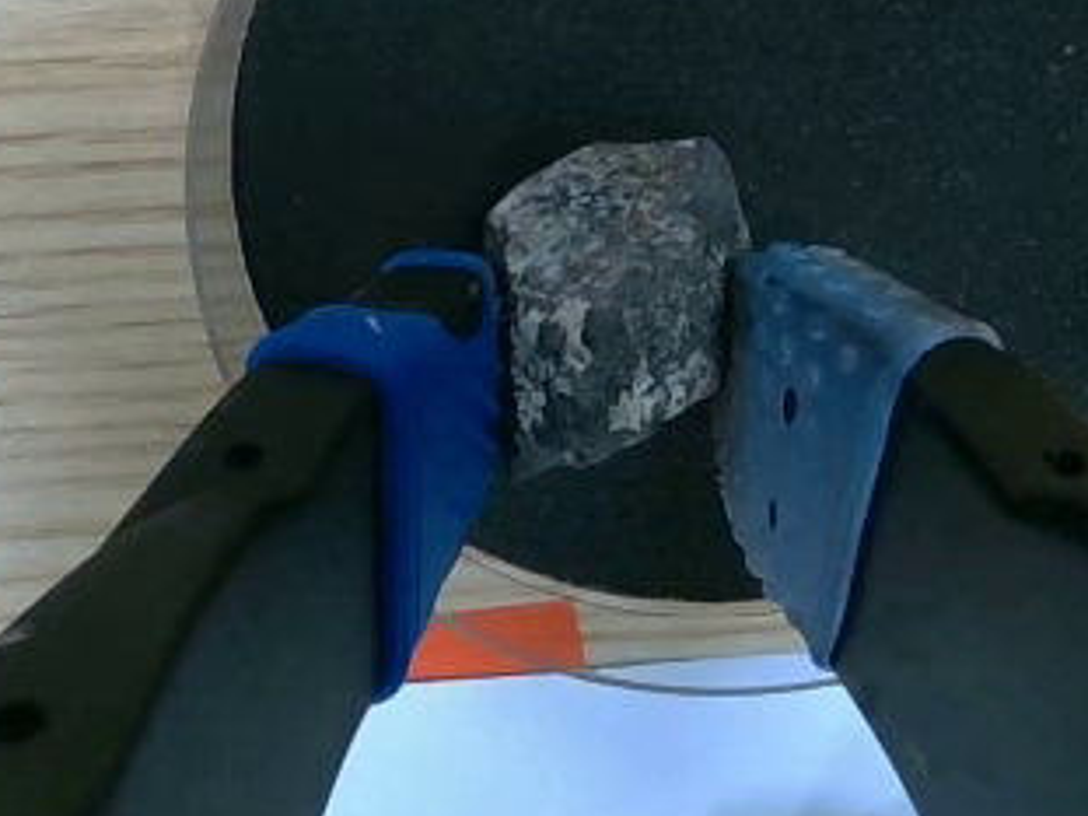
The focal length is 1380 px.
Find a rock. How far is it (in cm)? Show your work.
Pixel: (610, 243)
Endpoints: (509, 316), (725, 292)
Span in pixels = sqrt((725 - 509)^2 + (316 - 292)^2) = 217 px
True span: about 2.2 cm
Depth = focal length * true span / span in pixels = 1380 * 2.2 / 217 = 14.0 cm
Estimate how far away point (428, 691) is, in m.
0.139
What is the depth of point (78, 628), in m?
0.085
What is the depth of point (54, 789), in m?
0.072
